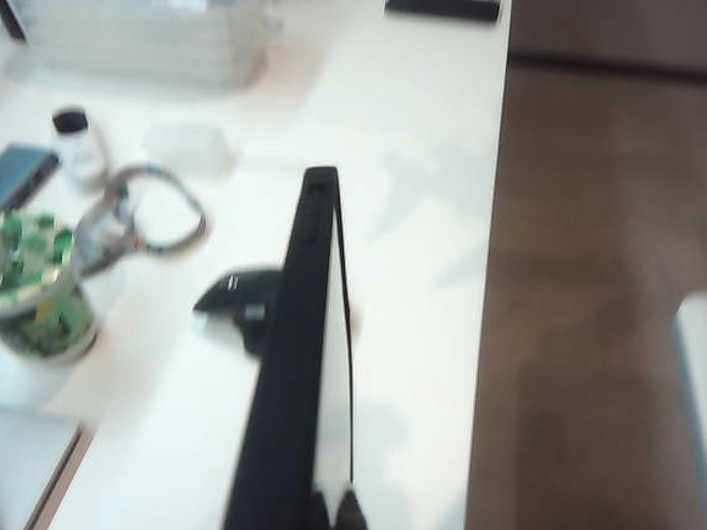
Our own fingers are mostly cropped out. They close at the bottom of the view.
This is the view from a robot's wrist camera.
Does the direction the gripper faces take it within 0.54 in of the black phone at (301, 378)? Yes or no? no
